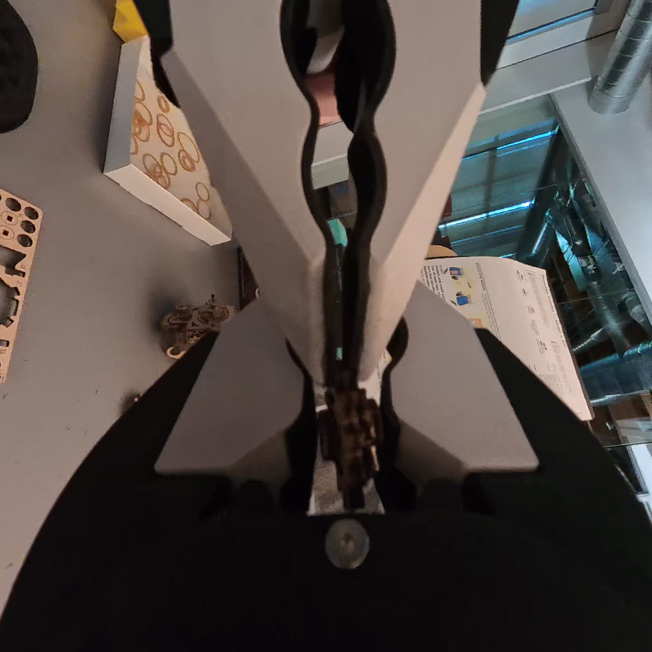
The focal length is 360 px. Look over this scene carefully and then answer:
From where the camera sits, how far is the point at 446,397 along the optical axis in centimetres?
7.6

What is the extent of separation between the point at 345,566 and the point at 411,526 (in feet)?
0.04

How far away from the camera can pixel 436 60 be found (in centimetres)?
6.4

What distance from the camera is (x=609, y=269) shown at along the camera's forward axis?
3360mm

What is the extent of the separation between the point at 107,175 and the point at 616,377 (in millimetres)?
5145

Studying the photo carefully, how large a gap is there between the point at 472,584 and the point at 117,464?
0.06 m

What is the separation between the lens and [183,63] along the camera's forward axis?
5.8cm

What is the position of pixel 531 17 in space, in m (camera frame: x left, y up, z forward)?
(-1.686, 2.531, 2.607)

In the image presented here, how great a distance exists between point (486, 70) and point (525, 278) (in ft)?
2.17

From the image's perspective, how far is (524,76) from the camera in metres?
2.84

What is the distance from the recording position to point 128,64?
390mm

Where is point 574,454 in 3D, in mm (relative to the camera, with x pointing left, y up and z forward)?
(-45, -22, 65)

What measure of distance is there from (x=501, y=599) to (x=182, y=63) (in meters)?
0.09

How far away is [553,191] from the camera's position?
163.20 inches

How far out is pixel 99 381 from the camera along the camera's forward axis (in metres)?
0.33

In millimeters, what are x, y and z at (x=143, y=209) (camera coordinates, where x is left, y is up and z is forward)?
(197, 131, 403)

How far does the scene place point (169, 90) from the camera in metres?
0.08

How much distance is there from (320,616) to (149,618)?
0.02m
